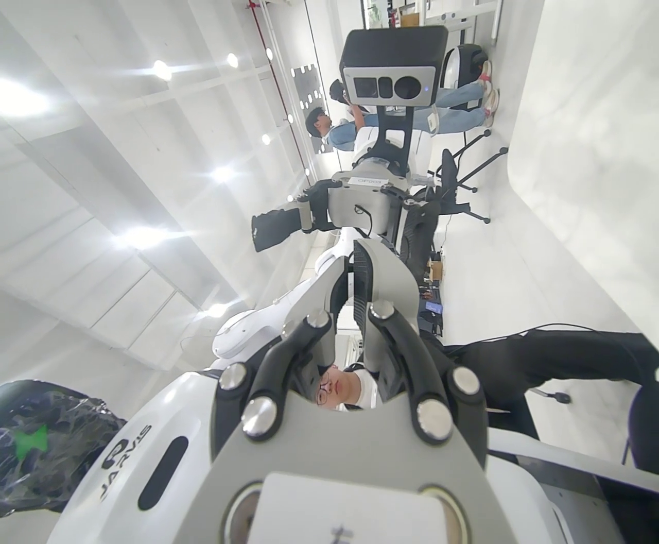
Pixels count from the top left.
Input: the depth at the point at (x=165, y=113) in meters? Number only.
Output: 3.05
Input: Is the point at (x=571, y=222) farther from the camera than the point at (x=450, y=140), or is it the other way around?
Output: point at (x=450, y=140)
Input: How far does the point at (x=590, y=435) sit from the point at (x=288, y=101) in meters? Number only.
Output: 6.50
